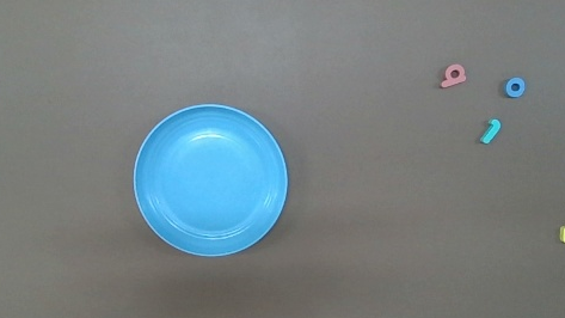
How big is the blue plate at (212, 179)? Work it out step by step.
True span ~ 19.8 cm
Edge pixels: (155, 126), (264, 235)
Span in the image = sqrt((264 - 155)**2 + (235 - 126)**2) = 154 px
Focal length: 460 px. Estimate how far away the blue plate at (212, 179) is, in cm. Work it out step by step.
Distance = focal length * true span / span in the image = 460 * 19.8 / 154 = 59.1 cm
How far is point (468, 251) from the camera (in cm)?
63.4
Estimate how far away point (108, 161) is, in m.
0.615
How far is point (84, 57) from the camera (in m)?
0.594
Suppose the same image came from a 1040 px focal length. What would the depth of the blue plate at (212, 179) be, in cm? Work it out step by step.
Distance = focal length * true span / span in the image = 1040 * 19.8 / 154 = 133.7 cm
